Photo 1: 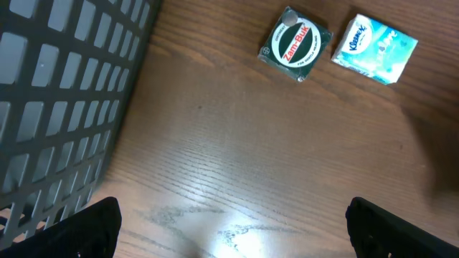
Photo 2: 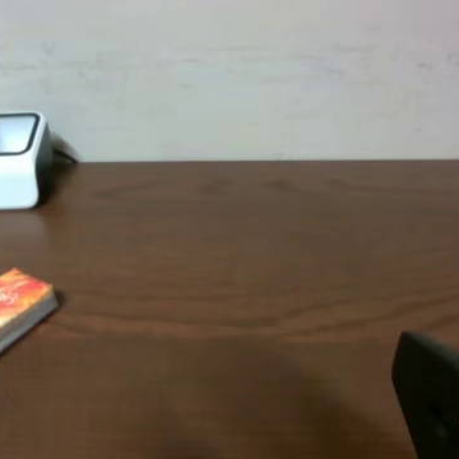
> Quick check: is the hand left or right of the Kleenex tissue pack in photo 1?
Left.
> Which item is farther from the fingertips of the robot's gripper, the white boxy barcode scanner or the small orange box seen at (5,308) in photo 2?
The white boxy barcode scanner.
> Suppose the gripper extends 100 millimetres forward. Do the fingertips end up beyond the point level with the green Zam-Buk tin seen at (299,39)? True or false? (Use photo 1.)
False.
